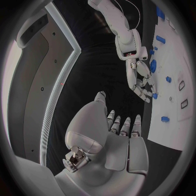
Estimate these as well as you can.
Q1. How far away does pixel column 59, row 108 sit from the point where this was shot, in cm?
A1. 104.4 centimeters.

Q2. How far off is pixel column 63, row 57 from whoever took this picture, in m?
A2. 1.133 meters.

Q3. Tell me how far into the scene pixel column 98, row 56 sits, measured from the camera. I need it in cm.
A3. 108.4 centimeters.

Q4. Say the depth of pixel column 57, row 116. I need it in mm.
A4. 1013 millimeters.

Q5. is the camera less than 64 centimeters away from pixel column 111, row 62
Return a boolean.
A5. False

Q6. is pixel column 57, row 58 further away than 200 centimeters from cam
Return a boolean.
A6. False

